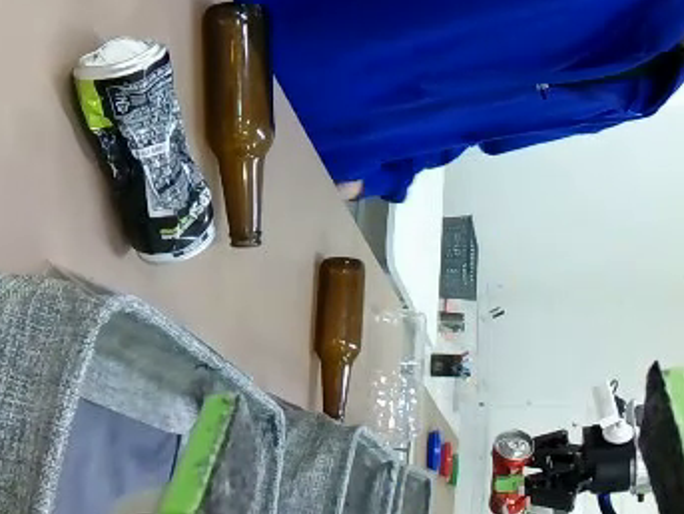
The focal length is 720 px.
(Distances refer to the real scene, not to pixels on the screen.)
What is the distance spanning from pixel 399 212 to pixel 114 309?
113.6 cm

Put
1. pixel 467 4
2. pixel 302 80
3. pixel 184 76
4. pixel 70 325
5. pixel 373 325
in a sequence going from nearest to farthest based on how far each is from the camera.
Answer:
pixel 70 325 → pixel 184 76 → pixel 467 4 → pixel 302 80 → pixel 373 325

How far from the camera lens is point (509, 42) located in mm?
722

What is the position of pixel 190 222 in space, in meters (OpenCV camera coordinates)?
(-0.093, -0.021, 0.435)

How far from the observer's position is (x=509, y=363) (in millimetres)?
3614

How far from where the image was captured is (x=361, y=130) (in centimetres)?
84.1

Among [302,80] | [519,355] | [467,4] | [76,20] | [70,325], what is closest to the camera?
[70,325]

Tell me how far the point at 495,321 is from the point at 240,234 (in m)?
3.283

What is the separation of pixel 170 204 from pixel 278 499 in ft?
0.841

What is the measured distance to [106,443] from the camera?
1.375 ft

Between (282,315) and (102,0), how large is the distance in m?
0.390

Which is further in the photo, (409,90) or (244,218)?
(409,90)

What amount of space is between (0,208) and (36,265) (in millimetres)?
42

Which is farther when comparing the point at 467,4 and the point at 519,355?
the point at 519,355

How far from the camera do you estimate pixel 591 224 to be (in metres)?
3.283

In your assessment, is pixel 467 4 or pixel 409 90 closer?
pixel 467 4

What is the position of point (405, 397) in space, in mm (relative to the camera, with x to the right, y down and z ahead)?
(116, 257, 1299)

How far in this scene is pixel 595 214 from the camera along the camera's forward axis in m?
3.207

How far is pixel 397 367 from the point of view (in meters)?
1.240

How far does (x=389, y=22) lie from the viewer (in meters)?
0.707

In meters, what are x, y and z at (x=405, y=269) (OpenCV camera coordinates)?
(0.129, 0.027, 1.462)

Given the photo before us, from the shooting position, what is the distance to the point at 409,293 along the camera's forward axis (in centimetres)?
149.6

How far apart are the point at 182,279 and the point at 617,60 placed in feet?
1.730
